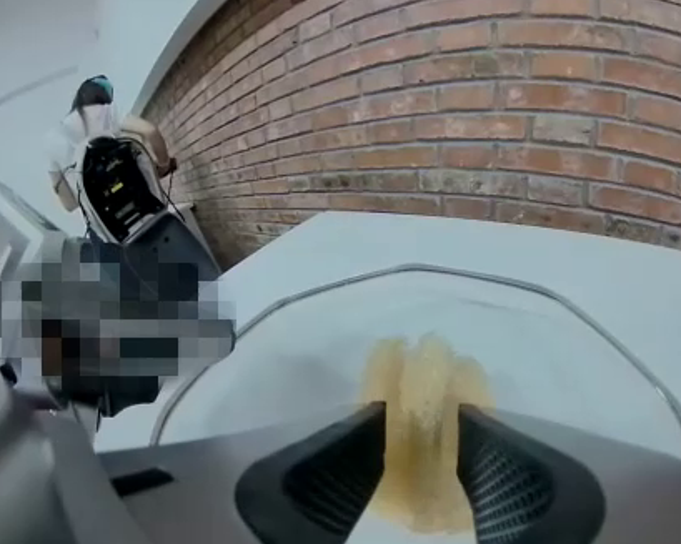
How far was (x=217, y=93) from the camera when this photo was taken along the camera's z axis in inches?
35.27

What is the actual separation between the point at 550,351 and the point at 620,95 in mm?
465

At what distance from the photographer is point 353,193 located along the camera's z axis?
71.7 centimetres

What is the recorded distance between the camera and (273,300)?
36.6 cm

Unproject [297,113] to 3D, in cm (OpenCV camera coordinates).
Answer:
(-14.7, -45.7, 69.6)

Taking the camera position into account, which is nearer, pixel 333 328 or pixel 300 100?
pixel 333 328

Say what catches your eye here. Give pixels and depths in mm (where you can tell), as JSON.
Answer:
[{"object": "brick wall", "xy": [635, 107]}, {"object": "sponge", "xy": [422, 405]}, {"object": "lid", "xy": [585, 341], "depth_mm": 154}]

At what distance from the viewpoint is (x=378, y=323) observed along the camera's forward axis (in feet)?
0.881

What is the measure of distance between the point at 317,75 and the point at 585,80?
2.003 feet

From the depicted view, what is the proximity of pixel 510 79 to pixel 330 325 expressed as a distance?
51.4 centimetres

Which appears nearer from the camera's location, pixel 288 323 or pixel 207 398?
pixel 207 398

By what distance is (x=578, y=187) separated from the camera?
32.5cm

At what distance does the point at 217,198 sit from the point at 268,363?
1.295m

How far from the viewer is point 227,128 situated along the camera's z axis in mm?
961

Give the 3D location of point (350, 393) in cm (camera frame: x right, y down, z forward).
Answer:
(0.5, 10.5, 20.9)

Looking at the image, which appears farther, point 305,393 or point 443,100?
point 443,100

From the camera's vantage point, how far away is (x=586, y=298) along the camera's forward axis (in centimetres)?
19.0

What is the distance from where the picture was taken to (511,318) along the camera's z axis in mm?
211
